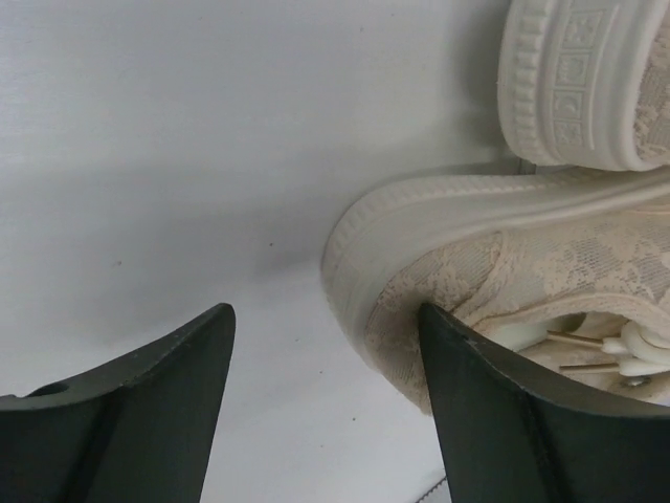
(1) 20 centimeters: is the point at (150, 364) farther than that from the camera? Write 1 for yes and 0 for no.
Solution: 0
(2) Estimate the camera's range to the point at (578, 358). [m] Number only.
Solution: 0.164
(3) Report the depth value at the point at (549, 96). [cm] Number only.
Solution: 13.2
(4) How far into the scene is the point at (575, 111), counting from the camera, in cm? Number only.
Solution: 12.8
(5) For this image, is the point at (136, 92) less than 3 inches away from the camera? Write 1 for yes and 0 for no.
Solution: 0
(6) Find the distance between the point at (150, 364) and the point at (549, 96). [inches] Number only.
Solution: 5.5
